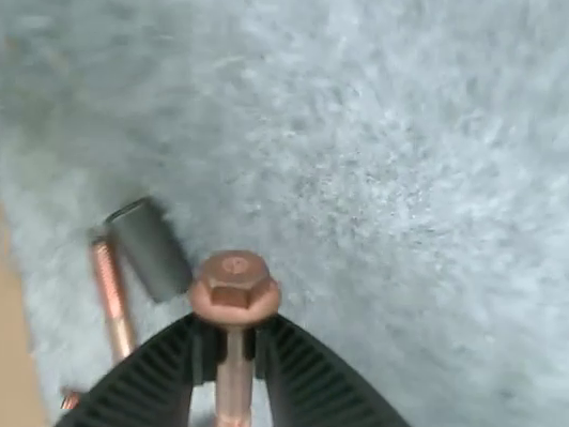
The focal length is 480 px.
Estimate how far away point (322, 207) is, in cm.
16.7
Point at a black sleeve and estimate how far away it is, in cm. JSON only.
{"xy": [149, 249], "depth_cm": 16.0}
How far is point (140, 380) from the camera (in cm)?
10.1
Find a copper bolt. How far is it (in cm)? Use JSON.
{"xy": [233, 292], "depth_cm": 11.7}
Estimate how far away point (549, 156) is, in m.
0.15
